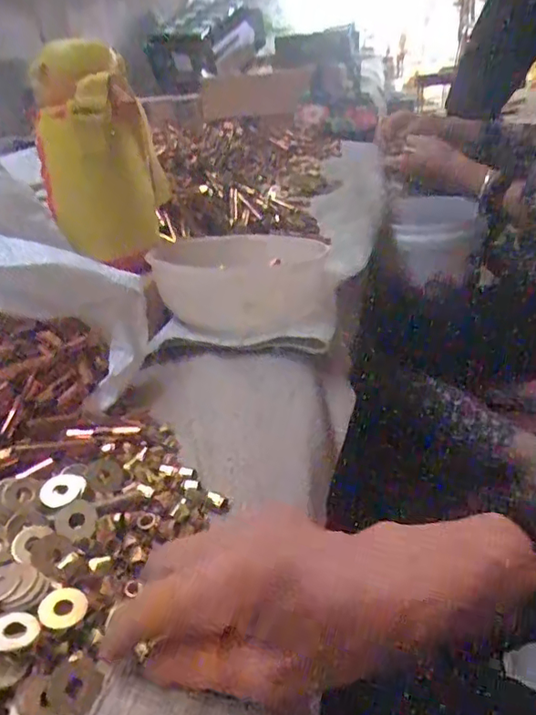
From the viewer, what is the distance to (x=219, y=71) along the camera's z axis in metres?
1.279

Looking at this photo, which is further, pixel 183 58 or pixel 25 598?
pixel 183 58

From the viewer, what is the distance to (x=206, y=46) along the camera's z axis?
1333 millimetres

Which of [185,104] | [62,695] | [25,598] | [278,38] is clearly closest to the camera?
[62,695]

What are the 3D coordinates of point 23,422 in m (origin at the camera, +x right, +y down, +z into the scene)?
(-0.151, 0.040, 0.347)

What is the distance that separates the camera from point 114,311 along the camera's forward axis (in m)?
0.377

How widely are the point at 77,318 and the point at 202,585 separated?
19.3 cm

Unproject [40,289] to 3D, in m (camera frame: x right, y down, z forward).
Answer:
(-0.145, -0.043, 0.357)

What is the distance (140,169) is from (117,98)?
2.20 inches

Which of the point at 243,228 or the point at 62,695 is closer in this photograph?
the point at 62,695

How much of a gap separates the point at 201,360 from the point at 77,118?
0.650 ft

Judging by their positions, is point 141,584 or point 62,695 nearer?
point 62,695

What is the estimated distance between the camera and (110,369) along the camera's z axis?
38.1cm

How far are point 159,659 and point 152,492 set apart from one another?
90 millimetres

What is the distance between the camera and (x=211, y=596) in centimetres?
27.2

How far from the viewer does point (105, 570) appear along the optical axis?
0.273 m

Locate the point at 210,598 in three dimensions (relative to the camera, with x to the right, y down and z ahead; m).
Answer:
(-0.028, 0.116, 0.271)

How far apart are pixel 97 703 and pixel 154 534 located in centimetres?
7.8

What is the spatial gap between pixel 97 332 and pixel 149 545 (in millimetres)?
156

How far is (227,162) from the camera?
88.9 cm

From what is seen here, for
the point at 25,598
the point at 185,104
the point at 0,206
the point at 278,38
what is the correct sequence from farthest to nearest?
the point at 278,38, the point at 185,104, the point at 0,206, the point at 25,598

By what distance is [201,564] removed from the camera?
11.10 inches

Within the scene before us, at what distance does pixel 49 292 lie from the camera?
0.360 metres
